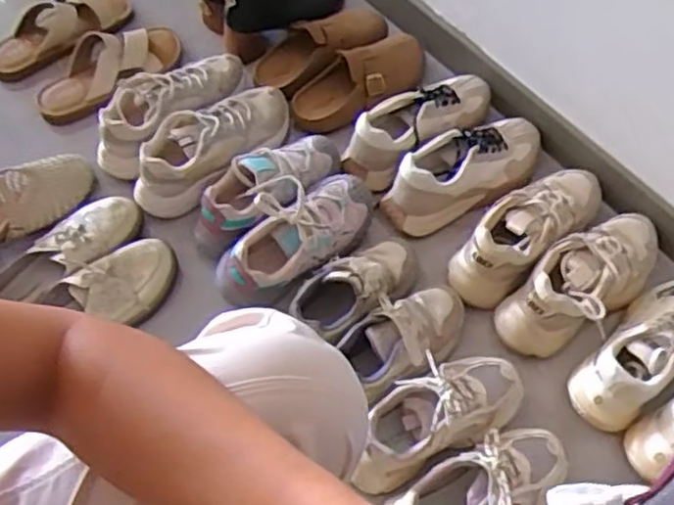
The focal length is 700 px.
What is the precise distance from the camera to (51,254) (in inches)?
35.64

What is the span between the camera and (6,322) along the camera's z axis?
38.7 cm

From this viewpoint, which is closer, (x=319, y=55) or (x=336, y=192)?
(x=336, y=192)

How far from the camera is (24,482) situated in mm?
443

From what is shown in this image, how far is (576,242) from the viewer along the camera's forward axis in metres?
0.857

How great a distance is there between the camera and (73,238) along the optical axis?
35.79 inches

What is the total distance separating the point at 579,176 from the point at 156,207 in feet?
1.919

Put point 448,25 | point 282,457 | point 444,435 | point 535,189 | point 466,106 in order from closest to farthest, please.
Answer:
point 282,457 → point 444,435 → point 535,189 → point 466,106 → point 448,25

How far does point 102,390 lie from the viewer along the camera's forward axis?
1.222ft

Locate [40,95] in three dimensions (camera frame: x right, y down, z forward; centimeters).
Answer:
(-46.4, -24.6, 109.7)

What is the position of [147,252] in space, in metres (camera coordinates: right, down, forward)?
(-0.250, -0.001, 0.923)

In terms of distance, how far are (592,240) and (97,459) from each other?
67.1cm

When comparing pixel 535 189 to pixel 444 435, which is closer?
pixel 444 435

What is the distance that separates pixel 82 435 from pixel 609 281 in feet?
2.105

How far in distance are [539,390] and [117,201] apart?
2.022 ft

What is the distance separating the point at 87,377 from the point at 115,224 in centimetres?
58.6

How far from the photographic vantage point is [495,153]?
0.962 m

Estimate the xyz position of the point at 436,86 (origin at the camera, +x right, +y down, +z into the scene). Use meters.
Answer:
(0.144, -0.240, 1.011)

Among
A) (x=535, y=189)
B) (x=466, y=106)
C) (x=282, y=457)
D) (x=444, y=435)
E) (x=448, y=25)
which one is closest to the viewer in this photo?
(x=282, y=457)

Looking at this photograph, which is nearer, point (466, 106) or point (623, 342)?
point (623, 342)

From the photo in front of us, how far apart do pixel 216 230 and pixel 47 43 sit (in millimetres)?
547

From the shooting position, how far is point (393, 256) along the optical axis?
90.1 cm

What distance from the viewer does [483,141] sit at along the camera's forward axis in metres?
0.973
